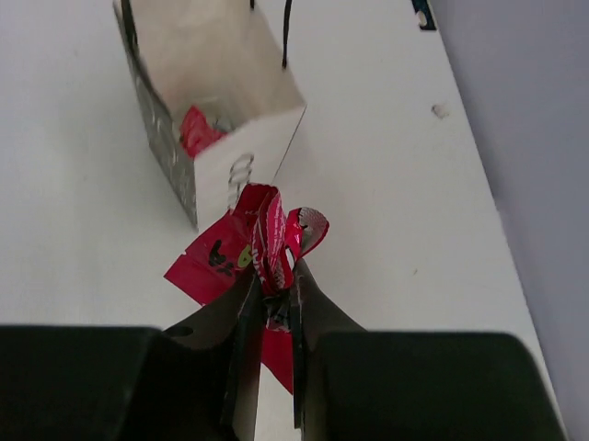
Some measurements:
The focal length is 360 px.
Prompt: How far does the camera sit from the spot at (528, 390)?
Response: 31 mm

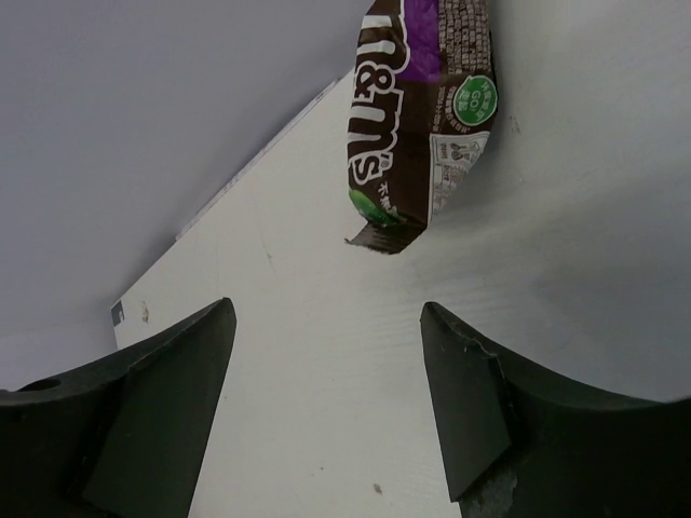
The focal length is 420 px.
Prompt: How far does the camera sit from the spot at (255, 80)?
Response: 212 mm

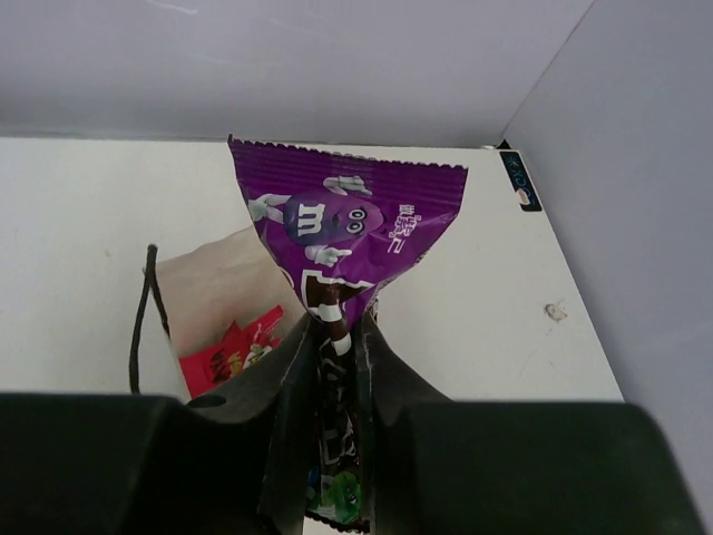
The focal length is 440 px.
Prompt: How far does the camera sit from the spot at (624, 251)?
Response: 515 mm

